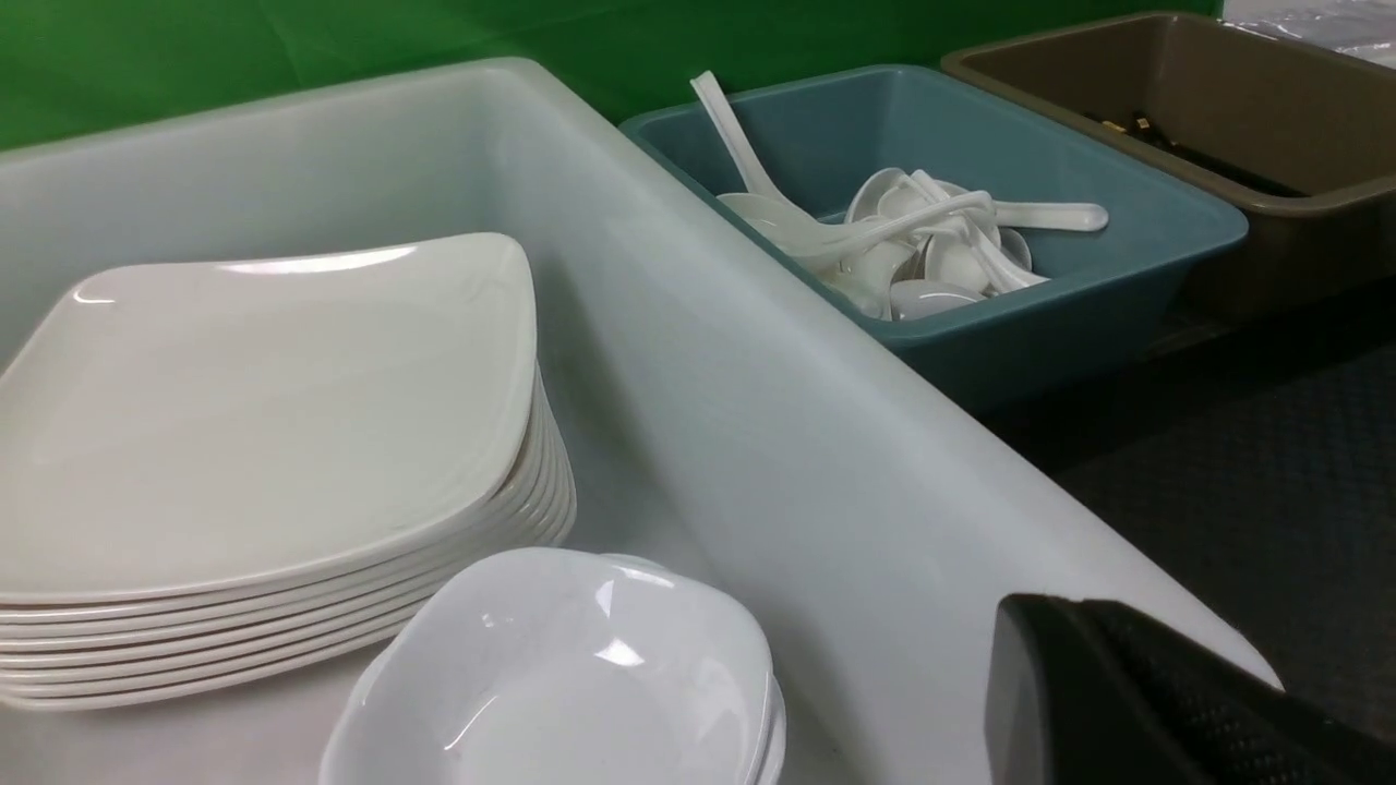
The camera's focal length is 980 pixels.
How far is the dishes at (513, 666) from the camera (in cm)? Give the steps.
True size ≈ 13.2 cm
Opposite edges: (371, 666), (772, 666)
Size in the image = 772 - 371 = 401 px
Distance from the camera = focal length × true size / size in the image = 980 × 13.2 / 401 = 32.3 cm
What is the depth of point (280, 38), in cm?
53.3
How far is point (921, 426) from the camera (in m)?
0.27
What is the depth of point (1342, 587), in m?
0.40
